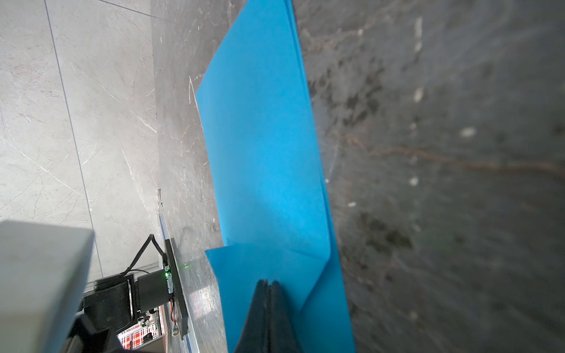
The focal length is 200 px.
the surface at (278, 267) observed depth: 0.092 metres.
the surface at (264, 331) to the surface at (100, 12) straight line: 0.649 metres.
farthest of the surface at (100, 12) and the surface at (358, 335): The surface at (100, 12).
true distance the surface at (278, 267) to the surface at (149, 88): 0.606 metres.
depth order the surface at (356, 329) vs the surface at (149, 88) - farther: The surface at (149, 88).
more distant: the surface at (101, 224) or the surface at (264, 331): The surface at (101, 224).
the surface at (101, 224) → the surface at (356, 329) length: 0.761 metres.
